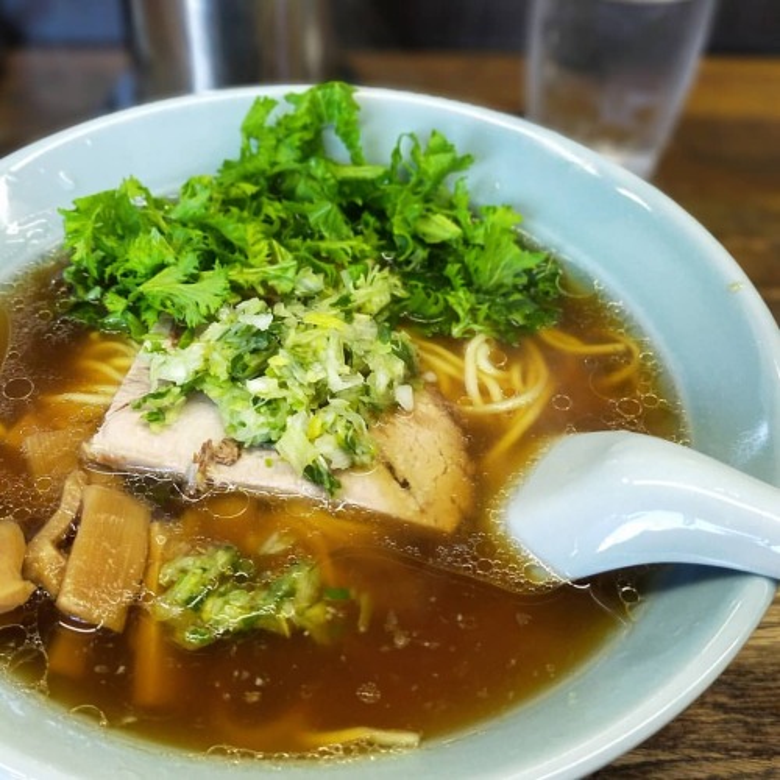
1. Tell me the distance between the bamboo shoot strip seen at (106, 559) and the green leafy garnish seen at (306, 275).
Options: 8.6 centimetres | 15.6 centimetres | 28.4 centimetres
8.6 centimetres
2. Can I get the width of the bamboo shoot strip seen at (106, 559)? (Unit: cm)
1.5 centimetres
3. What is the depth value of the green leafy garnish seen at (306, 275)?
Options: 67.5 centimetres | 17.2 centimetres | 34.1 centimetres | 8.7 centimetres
34.1 centimetres
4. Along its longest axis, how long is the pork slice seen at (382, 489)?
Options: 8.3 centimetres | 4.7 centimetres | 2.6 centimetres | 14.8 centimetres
8.3 centimetres
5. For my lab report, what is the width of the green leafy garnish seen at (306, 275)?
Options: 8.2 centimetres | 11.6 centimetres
11.6 centimetres
